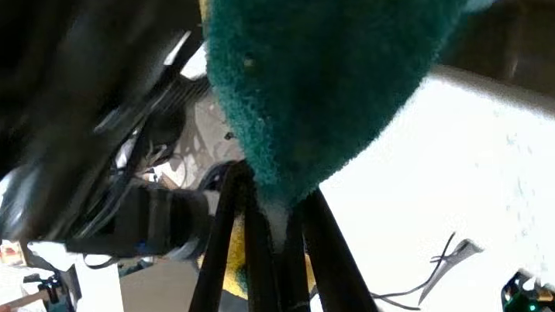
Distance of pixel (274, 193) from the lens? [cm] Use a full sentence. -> In camera coordinates, pixel (274, 193) has a depth of 10.1 cm.
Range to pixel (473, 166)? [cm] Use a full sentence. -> From the viewpoint of this photo, pixel (473, 166) is 32.6 cm away.
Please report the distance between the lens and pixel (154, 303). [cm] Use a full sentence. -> The distance between the lens and pixel (154, 303) is 158.6 cm.
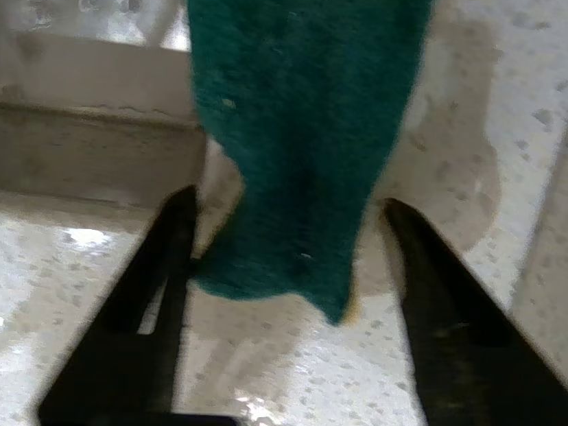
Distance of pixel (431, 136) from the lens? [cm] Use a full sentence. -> In camera coordinates, pixel (431, 136) has a depth of 14.0 cm.
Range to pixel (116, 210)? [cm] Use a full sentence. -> From the viewpoint of this photo, pixel (116, 210) is 12.6 cm away.
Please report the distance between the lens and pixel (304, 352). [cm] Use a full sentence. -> The distance between the lens and pixel (304, 352) is 14.3 cm.
